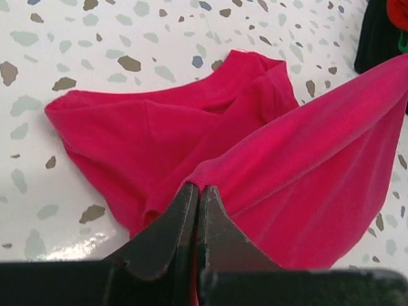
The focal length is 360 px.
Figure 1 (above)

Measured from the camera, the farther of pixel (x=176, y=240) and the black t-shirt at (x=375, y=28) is the black t-shirt at (x=375, y=28).
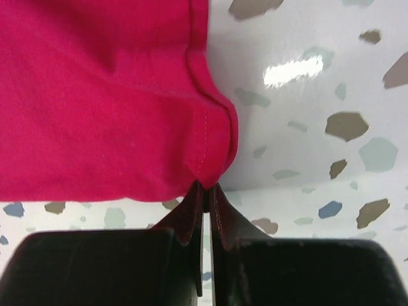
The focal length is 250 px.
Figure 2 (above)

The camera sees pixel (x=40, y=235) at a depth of 3.4 centimeters.
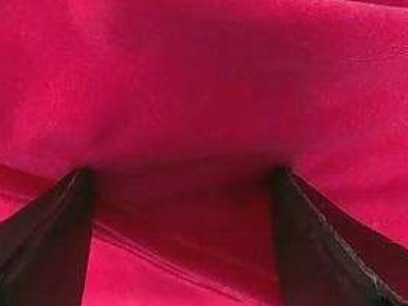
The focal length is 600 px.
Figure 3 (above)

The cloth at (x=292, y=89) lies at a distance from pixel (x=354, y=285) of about 5.6 centimeters.
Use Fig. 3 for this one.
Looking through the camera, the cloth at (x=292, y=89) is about 12.7 centimeters away.
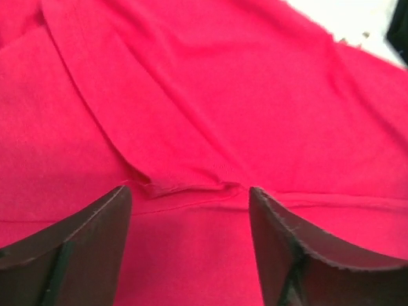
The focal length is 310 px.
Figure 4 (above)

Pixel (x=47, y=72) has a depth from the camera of 18.5 centimeters.
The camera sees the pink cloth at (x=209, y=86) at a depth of 24.6 centimeters.
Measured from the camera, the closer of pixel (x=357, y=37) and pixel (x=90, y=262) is pixel (x=90, y=262).
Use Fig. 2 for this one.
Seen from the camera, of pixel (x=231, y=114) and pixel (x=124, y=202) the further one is pixel (x=124, y=202).
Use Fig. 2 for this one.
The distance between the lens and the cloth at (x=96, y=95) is 12.4 centimeters.
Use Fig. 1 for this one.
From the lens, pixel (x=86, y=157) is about 26.2 centimeters away.
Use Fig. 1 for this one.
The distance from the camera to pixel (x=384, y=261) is 36.6 centimeters.
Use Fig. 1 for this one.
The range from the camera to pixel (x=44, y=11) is 30.2 centimeters.
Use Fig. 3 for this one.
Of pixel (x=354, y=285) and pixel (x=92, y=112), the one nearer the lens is pixel (x=354, y=285).
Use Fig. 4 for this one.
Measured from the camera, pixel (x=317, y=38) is 32.1 centimeters away.
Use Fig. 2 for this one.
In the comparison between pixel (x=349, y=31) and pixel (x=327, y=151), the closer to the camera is pixel (x=349, y=31).
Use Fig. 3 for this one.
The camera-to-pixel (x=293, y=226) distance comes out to 11.9 centimeters.
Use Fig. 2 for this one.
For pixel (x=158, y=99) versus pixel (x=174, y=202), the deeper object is pixel (x=174, y=202).
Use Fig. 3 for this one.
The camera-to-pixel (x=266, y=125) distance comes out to 13.2 centimeters.
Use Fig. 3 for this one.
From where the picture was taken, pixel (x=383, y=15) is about 11.9 centimeters away.
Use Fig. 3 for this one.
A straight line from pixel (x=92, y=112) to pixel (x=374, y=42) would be 6.1 centimeters long.
